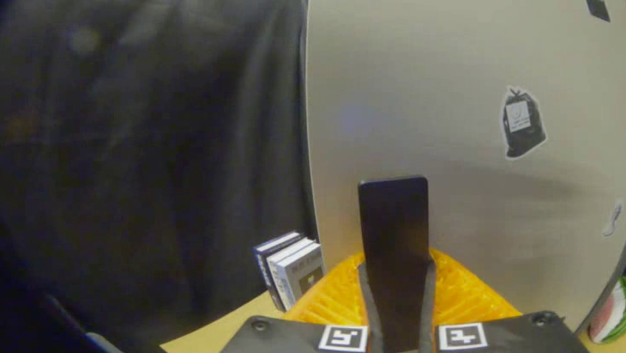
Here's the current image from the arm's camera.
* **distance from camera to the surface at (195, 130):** 0.74 m.
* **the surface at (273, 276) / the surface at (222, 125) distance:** 0.50 m.
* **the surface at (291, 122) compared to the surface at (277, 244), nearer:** The surface at (277, 244).
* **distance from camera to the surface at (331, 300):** 0.10 m.
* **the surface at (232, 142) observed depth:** 0.85 m.
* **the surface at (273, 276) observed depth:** 0.65 m.
